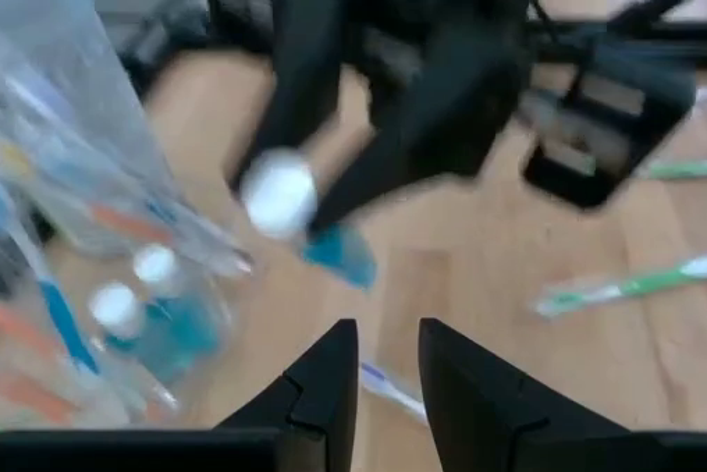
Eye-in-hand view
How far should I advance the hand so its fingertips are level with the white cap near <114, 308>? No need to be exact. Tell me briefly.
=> Approx. 11 cm.
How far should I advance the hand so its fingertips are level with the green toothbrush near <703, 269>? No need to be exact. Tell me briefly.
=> Approx. 22 cm.
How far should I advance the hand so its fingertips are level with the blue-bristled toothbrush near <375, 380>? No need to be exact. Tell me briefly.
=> Approx. 15 cm.
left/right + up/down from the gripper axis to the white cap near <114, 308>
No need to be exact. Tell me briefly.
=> Go 13 cm to the left and 5 cm down.
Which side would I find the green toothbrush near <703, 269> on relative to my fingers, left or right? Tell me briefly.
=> The green toothbrush near <703, 269>? right.
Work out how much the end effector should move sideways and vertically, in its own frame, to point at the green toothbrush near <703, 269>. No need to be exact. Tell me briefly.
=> Shift 26 cm to the right and 7 cm down.
